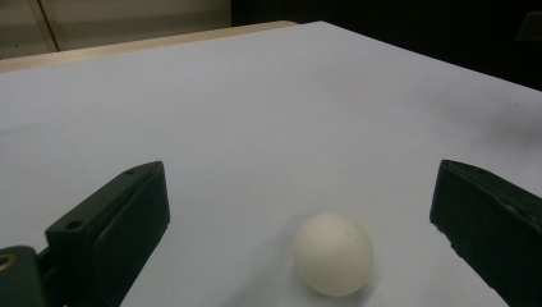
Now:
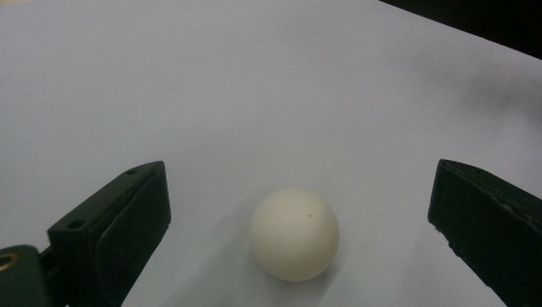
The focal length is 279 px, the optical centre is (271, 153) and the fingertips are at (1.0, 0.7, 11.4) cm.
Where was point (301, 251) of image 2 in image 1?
[340, 265]
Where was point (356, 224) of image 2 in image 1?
[387, 249]
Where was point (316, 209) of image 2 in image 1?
[353, 229]
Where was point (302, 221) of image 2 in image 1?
[340, 239]
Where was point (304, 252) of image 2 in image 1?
[344, 267]
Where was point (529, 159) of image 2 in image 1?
out of view
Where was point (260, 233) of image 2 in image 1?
[303, 249]
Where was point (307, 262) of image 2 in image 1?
[346, 276]
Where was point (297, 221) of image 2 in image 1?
[336, 239]
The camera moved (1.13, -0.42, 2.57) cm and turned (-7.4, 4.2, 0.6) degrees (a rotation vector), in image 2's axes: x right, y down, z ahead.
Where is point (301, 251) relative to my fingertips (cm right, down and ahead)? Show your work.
Match in image 1: (340, 265)
Lens distortion: small
Without the rotation = (340, 265) rotated by (7.4, -4.2, -0.6) degrees = (317, 223)
Shift in y = 223 - 251 = -28 px
Pixels from centre = 223 - 153 = 70 px
Depth = (focal length * move down - pixels from centre * move ahead) / shift = (279 * (-0.42) - 70 * 2.57) / (-28) = (-117.18 - 179.9) / (-28) = -297.08 / (-28) = 10.6 cm
Right of the camera = (x - centre x) * depth / focal length = (301 - 271) * 10.6 / 279 = 1.1 cm
Down from the camera = (y - centre y) * depth / focal length = (251 - 153) * 10.6 / 279 = 3.7 cm
Offset = (right, down, depth) - fingertips = (1.1, 3.7, 10.6) - (1.0, 0.7, 11.4) = (0.1, 3.0, -0.8) cm
Between the fingers? no
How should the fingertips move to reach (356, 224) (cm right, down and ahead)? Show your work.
Match in image 1: (387, 249)
Lens distortion: small
Without the rotation = (387, 249) rotated by (7.4, -4.2, -0.6) degrees = (361, 207)
Shift in y = 207 - 224 = -17 px
Pixels from centre = 207 - 153 = 54 px
Depth = (focal length * move down - pixels from centre * move ahead) / shift = (279 * (-0.42) - 54 * 2.57) / (-17) = (-117.18 - 138.78) / (-17) = -255.96 / (-17) = 15.1 cm
Right of the camera = (x - centre x) * depth / focal length = (356 - 271) * 15.1 / 279 = 4.6 cm
Down from the camera = (y - centre y) * depth / focal length = (224 - 153) * 15.1 / 279 = 3.8 cm
Offset = (right, down, depth) - fingertips = (4.6, 3.8, 15.1) - (1.0, 0.7, 11.4) = (3.6, 3.1, 3.7) cm
Between the fingers? no
